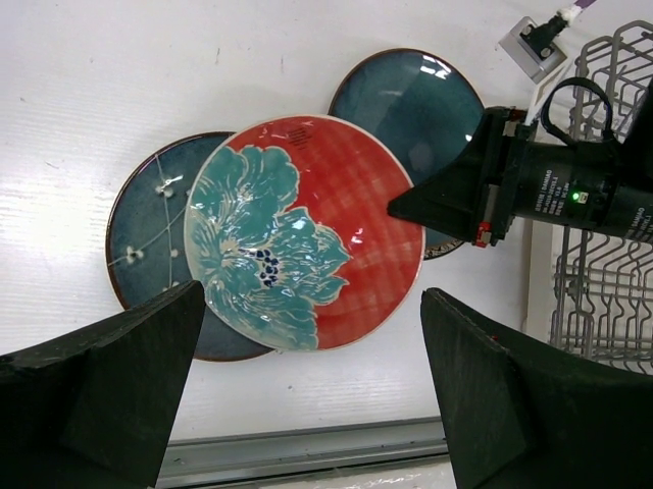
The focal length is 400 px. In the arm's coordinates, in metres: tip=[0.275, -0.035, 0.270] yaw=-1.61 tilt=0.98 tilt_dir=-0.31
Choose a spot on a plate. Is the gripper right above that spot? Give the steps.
Plate: at (302, 262)
Going straight down, the gripper lands at: (223, 276)
Error right in the image ≈ 0.071 m
Error up in the image ≈ 0.014 m
Image right, in the arm's axes = (cos(yaw), sin(yaw)) = (cos(-1.61), sin(-1.61)) = (-0.039, -0.999)
Image up, in the arm's axes = (-sin(yaw), cos(yaw)) = (0.999, -0.039)
Move = error right * image right + error up * image up = 0.071 * (-0.039, -0.999) + 0.014 * (0.999, -0.039) = (0.011, -0.071) m
New position = tip + move = (0.275, -0.035) + (0.011, -0.071) = (0.286, -0.106) m
Length of the move = sqrt(0.011^2 + (-0.071)^2) = 0.072 m
Lined up (within 0.02 m)? 0.072 >= 0.02, so no
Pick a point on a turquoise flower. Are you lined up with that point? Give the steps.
Turquoise flower: at (263, 260)
Going straight down, the gripper lands at: (223, 276)
Error right in the image ≈ 0.036 m
Error up in the image ≈ 0.014 m
Image right, in the arm's axes = (cos(yaw), sin(yaw)) = (cos(-1.61), sin(-1.61)) = (-0.039, -0.999)
Image up, in the arm's axes = (-sin(yaw), cos(yaw)) = (0.999, -0.039)
Move = error right * image right + error up * image up = 0.036 * (-0.039, -0.999) + 0.014 * (0.999, -0.039) = (0.013, -0.037) m
New position = tip + move = (0.275, -0.035) + (0.013, -0.037) = (0.288, -0.072) m
Length of the move = sqrt(0.013^2 + (-0.037)^2) = 0.039 m
Lined up (within 0.02 m)? 0.039 >= 0.02, so no
